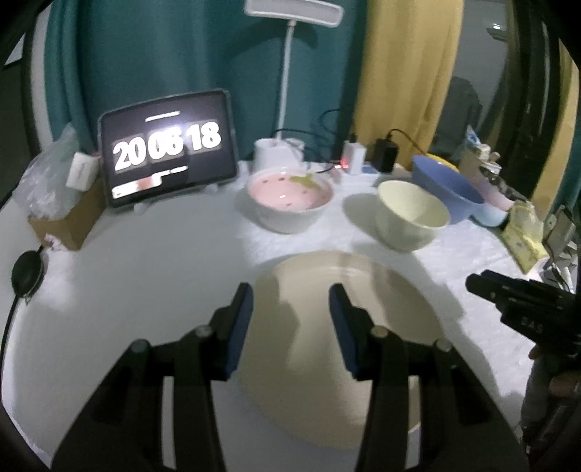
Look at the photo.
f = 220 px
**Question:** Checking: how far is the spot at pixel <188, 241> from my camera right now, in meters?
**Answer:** 0.279 meters.

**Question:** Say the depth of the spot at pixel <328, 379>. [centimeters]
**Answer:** 16.4 centimeters.

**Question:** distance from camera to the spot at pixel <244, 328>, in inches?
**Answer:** 3.7 inches.

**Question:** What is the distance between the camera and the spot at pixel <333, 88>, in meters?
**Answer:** 0.384 meters.

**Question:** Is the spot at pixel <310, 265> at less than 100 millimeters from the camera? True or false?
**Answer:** False.

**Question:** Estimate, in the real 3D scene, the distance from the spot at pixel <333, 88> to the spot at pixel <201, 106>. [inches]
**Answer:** 10.4 inches.

